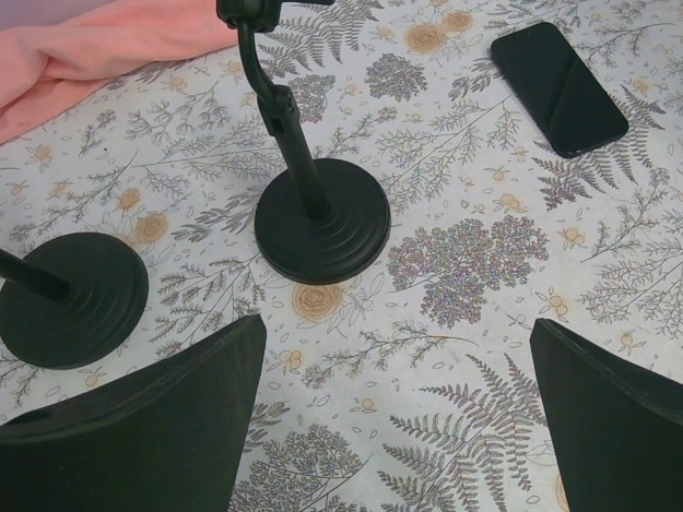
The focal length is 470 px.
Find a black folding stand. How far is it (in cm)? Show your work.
Location: (71, 302)
Endpoints: (31, 362), (45, 244)
Size in pixels = √((45 - 31)² + (362 - 244)²) = 119 px
Real size ≈ 9.6 cm
Depth = focal length × real size / size in pixels = 470 × 9.6 / 119 = 37.9 cm
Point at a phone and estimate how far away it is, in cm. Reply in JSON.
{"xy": [563, 97], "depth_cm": 43.1}
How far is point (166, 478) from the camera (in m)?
0.087
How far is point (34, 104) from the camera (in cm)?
44.1
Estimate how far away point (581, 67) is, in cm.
44.2
